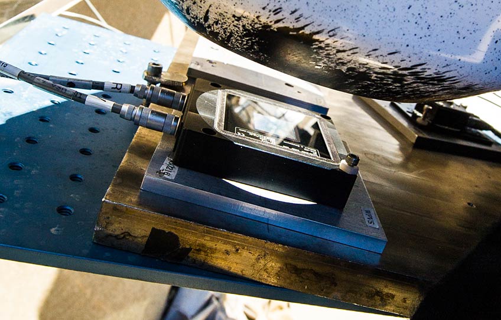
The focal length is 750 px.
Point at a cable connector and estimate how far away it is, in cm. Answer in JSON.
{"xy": [150, 118], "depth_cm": 52.5}
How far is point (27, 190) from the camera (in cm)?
51.1
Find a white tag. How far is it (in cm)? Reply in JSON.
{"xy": [98, 102], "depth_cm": 54.2}
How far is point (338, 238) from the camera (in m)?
0.507
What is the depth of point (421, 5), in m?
0.354
